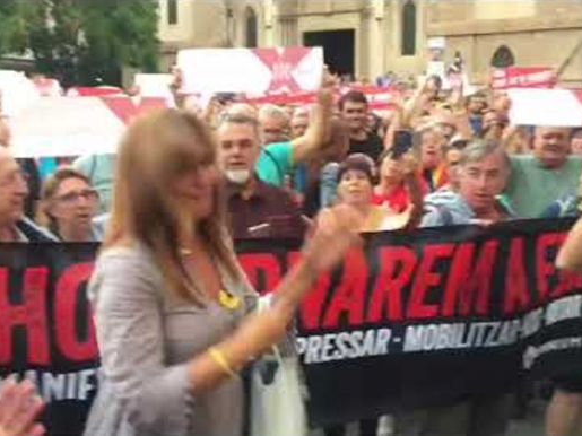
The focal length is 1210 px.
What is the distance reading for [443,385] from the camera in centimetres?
521

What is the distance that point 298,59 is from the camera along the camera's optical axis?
10.6 m

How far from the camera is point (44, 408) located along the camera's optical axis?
4314 mm

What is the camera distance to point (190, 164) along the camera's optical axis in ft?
8.28

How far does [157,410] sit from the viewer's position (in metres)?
2.50

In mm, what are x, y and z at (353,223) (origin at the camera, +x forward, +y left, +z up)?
(2536, -130, -11)

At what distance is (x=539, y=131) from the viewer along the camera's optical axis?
7.24 meters

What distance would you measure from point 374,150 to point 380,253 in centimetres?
354

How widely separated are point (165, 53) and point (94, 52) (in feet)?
24.8

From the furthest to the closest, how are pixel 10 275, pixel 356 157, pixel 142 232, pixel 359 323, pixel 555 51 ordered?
pixel 555 51, pixel 356 157, pixel 359 323, pixel 10 275, pixel 142 232

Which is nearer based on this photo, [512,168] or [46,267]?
[46,267]

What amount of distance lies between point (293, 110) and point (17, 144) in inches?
153

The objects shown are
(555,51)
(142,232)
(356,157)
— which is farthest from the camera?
(555,51)

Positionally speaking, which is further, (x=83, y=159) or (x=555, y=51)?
(x=555, y=51)

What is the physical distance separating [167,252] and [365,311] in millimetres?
2526

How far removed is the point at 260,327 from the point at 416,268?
104 inches

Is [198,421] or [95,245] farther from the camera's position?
[95,245]

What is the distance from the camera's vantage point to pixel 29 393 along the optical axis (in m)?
2.51

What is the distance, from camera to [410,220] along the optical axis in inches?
223

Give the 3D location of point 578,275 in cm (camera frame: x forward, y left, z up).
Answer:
(528, -124, -25)

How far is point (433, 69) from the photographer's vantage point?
1632cm

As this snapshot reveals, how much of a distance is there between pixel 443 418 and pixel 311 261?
2.96 metres

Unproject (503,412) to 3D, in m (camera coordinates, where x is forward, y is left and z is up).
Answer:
(5.40, -0.94, -0.86)
